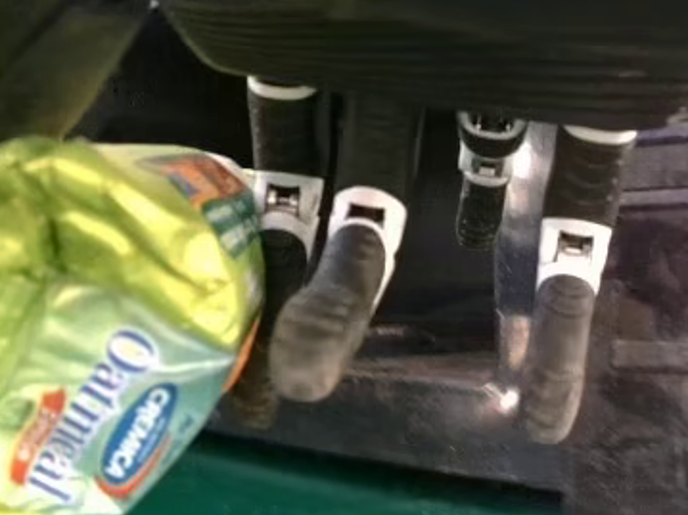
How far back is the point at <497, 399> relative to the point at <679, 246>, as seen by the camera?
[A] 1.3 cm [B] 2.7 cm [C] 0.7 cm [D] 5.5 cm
D

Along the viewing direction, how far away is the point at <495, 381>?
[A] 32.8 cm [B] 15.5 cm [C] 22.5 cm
C

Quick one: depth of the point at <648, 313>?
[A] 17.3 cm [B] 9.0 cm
A

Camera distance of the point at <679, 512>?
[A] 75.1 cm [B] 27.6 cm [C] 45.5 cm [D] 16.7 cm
D

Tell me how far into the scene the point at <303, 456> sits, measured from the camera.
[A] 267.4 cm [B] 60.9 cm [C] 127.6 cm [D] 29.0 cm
D

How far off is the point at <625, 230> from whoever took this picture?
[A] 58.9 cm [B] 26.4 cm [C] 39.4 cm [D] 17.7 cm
D

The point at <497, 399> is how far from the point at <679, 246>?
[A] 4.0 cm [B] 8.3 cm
B

